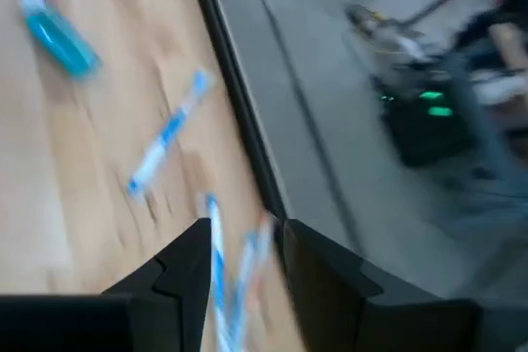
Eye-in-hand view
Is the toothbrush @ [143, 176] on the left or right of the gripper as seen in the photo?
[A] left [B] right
[A]
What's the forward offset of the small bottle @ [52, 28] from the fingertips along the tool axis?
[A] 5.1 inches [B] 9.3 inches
[B]
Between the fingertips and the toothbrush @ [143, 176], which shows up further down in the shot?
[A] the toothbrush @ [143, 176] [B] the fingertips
[B]
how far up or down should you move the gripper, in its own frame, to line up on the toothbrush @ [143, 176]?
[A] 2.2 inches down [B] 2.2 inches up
[A]
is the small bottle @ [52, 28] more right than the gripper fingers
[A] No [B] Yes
[A]
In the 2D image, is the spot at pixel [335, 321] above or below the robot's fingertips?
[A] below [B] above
[A]
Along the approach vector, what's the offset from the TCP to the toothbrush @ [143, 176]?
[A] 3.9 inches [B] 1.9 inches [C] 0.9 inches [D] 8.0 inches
[D]
